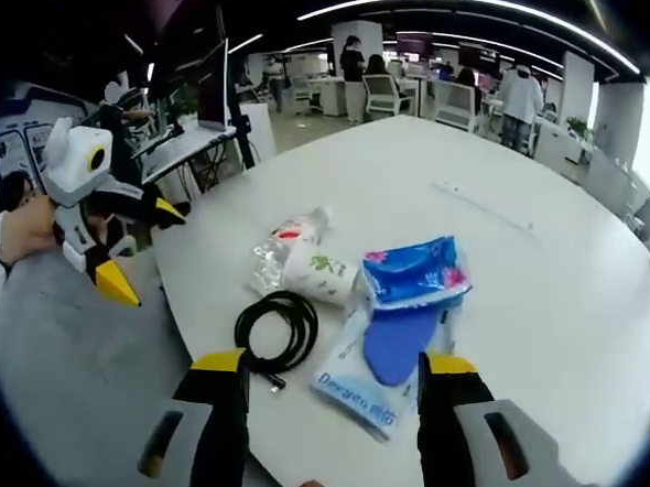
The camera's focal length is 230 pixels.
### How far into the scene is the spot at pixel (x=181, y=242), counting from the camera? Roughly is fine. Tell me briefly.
Depth: 44 cm.

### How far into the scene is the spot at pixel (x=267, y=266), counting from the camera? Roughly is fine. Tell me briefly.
Depth: 35 cm.

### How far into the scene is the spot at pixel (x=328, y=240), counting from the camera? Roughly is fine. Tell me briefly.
Depth: 39 cm.

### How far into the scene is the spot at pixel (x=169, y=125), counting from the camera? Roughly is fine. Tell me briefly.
Depth: 121 cm.

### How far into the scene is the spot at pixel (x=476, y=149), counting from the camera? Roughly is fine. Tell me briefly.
Depth: 66 cm.

